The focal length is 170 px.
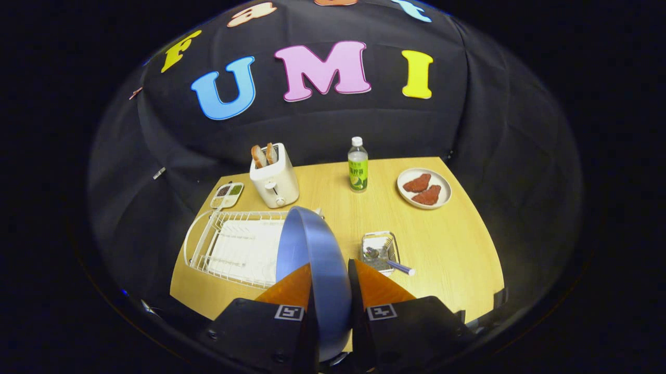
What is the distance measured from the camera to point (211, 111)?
50.3 centimetres

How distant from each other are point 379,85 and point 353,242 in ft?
2.163

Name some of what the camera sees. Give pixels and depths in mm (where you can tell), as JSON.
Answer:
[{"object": "white wire dish rack", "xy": [234, 244]}, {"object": "green-labelled bottle", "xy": [357, 165], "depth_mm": 484}, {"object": "small compartment tray", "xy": [227, 195], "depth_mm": 627}, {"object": "white toaster", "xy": [274, 179], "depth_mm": 473}, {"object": "blue plate", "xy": [315, 259]}, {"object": "small metal wire basket", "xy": [381, 250]}]

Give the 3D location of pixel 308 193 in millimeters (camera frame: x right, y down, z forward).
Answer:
(-105, -1, 597)

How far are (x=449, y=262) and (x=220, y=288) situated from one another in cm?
65.7

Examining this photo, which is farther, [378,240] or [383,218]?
[383,218]

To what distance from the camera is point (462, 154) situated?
775 mm

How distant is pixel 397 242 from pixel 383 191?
0.213m

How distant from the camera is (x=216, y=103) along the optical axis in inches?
18.99

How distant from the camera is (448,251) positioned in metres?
0.366

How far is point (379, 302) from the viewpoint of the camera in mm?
74

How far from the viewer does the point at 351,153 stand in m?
0.476

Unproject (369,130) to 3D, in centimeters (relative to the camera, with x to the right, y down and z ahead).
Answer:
(13.9, -31.9, 68.8)

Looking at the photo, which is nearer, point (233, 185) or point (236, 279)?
point (236, 279)

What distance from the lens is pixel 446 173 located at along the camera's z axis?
1.949ft

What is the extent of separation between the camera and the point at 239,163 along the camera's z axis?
2.474 ft

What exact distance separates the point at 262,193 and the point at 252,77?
1.727ft

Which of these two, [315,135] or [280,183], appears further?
[315,135]
